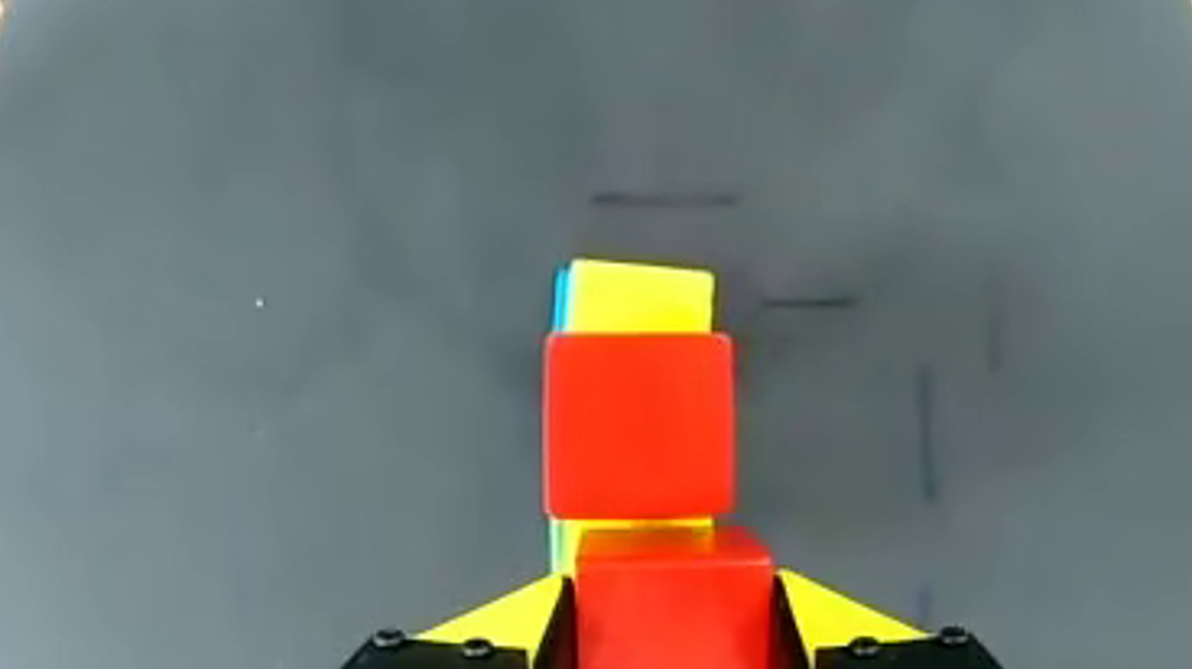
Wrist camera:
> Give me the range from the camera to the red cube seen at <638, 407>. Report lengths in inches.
About 4.3 inches.
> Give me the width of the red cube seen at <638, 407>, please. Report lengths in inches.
About 1.2 inches.
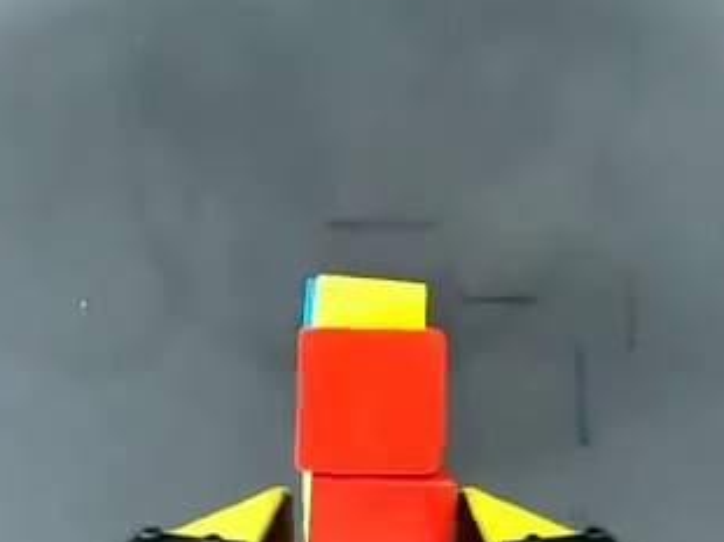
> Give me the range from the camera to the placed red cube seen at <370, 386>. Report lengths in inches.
About 3.9 inches.
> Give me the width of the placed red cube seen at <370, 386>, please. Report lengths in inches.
About 1.2 inches.
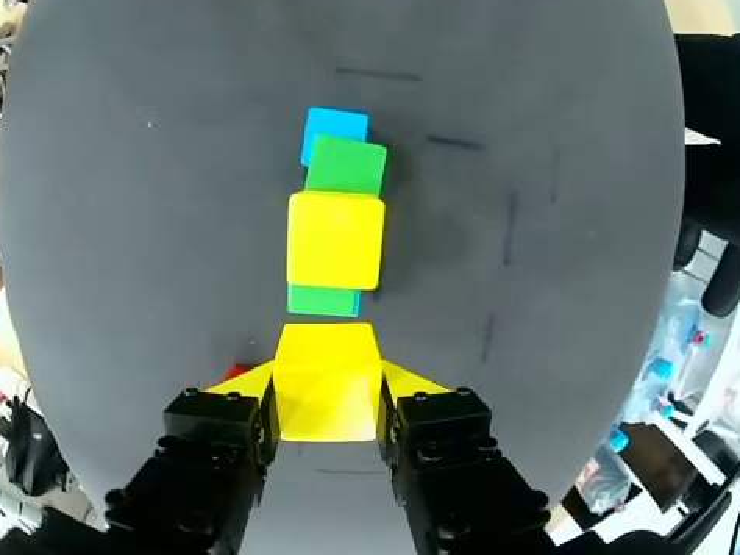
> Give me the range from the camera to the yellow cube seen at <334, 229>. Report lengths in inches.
About 4.1 inches.
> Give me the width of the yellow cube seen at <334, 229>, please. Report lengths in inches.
About 1.2 inches.
